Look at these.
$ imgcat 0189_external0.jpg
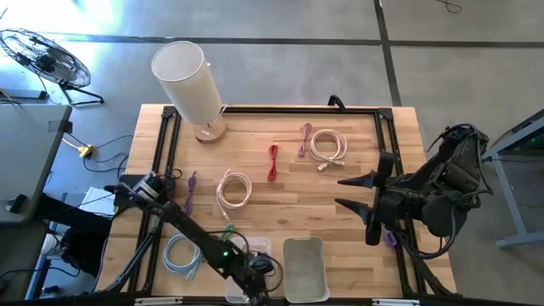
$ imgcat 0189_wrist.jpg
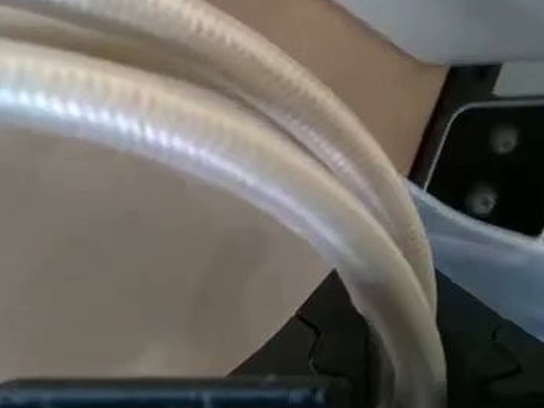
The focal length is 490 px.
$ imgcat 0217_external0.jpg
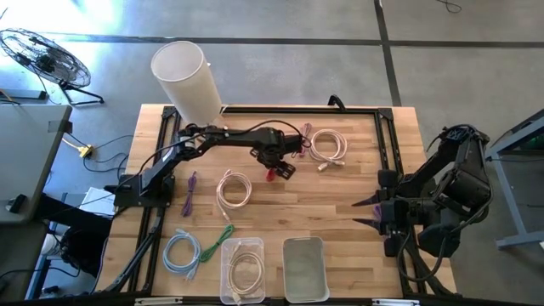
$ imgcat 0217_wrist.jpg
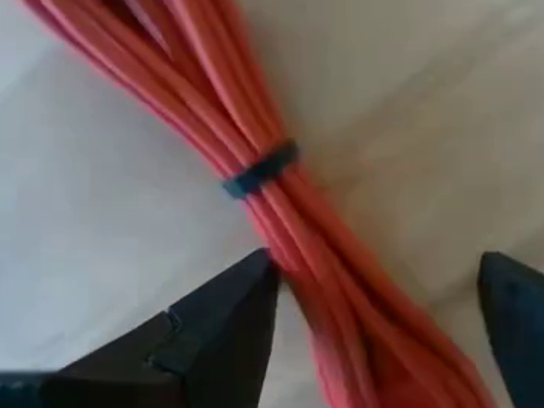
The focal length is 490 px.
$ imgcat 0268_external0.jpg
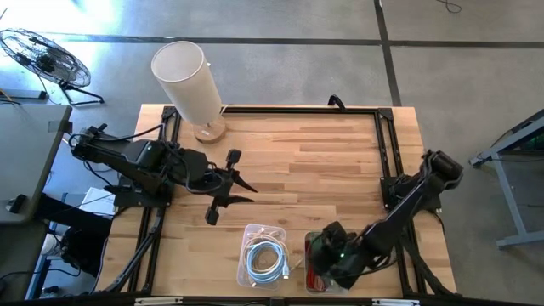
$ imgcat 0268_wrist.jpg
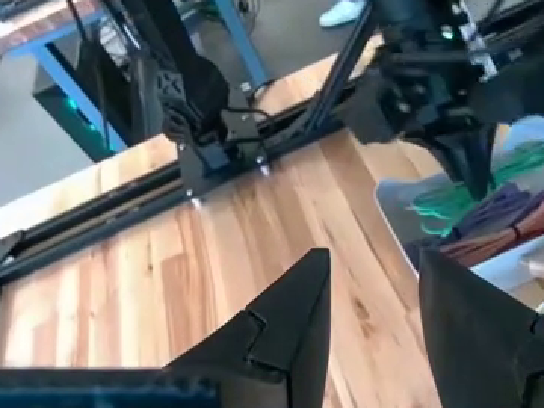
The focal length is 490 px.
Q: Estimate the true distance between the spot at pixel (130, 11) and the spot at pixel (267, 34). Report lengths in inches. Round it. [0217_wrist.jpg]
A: 1 inch
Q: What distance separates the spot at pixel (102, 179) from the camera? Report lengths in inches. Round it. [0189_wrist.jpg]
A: It's roughly 4 inches from the lens.
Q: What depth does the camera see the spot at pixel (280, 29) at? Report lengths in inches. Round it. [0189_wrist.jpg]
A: The camera is 5 inches from the spot at pixel (280, 29).
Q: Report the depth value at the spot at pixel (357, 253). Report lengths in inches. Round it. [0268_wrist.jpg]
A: Maybe 22 inches.
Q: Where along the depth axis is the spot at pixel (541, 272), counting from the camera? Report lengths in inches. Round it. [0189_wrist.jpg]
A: 4 inches or so.
